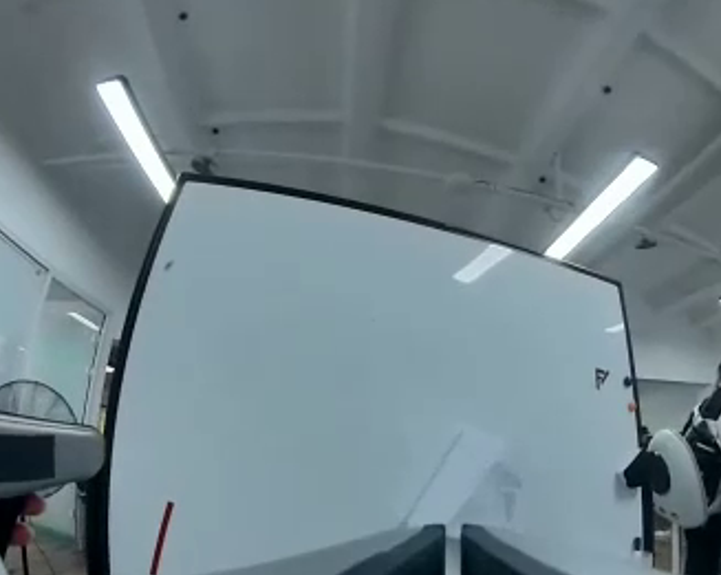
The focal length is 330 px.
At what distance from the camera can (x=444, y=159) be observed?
3238 millimetres

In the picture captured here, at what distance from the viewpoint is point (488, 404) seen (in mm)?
619

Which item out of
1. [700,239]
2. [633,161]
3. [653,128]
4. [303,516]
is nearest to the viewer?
[303,516]

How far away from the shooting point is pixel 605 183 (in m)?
1.902

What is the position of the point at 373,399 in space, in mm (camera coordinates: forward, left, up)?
(588, -19, -204)

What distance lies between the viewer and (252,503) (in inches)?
18.90

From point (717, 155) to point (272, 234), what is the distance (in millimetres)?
3632

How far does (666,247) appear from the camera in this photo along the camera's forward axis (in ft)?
10.093

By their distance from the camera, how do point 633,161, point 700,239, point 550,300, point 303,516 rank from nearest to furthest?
point 303,516
point 550,300
point 633,161
point 700,239

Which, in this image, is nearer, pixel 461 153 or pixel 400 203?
pixel 461 153

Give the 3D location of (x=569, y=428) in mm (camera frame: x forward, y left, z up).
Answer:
(625, -484, -320)

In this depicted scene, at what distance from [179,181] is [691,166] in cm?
371.9

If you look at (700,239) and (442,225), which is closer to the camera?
(442,225)

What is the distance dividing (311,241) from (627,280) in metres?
4.995

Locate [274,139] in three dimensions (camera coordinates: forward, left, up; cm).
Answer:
(334.8, 87.0, 145.6)

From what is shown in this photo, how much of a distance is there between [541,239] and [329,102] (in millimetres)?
2834

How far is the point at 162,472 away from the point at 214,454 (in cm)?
9.7

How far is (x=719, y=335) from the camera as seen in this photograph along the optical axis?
10.896 ft

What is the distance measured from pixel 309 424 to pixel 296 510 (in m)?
0.149

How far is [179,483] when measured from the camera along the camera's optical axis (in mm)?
479

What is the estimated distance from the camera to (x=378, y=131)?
3.086 metres

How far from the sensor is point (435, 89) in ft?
8.644

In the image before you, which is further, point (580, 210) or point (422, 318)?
point (580, 210)
